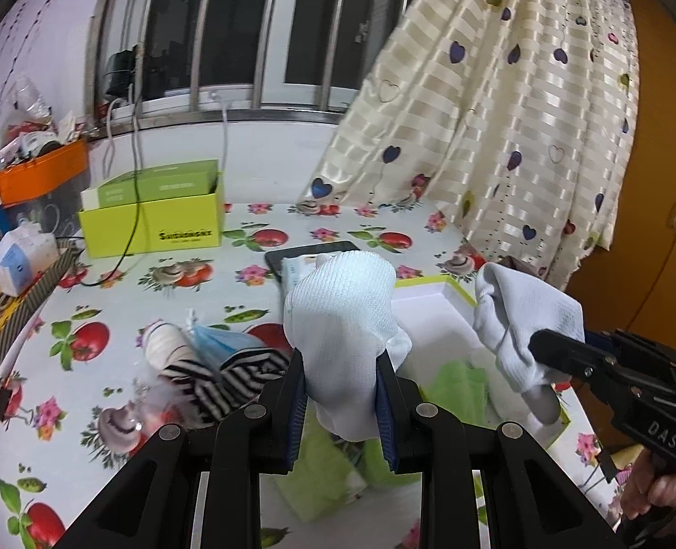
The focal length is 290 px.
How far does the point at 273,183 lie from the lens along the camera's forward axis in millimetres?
603

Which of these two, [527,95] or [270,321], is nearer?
[270,321]

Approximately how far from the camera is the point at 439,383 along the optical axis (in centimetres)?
26.1

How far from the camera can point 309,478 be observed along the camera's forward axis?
0.548 feet

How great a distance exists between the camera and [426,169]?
603mm

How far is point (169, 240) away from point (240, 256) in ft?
0.438

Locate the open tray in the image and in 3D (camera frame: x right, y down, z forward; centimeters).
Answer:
(432, 297), at (14.2, 3.4, 41.5)

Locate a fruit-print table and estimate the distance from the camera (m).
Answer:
(296,224), 0.568 m

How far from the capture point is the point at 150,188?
36.5cm

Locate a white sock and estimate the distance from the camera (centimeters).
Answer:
[344, 316], 10.4 centimeters

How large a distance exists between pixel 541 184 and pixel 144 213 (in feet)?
3.099

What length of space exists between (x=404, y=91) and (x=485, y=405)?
0.562 metres

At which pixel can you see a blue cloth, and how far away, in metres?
(222, 343), 0.262 metres

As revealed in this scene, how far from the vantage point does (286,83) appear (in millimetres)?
543

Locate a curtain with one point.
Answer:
(501, 135)

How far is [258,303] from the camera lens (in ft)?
1.181

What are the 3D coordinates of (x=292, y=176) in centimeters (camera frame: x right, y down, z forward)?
(-10.0, -21.7, 60.3)

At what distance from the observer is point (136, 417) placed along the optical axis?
198mm

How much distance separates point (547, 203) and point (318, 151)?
2.169 feet

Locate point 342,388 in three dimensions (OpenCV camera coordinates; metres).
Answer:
(0.002, 0.041, 0.097)

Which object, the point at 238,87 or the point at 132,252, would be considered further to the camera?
the point at 238,87

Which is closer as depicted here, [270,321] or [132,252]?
[270,321]
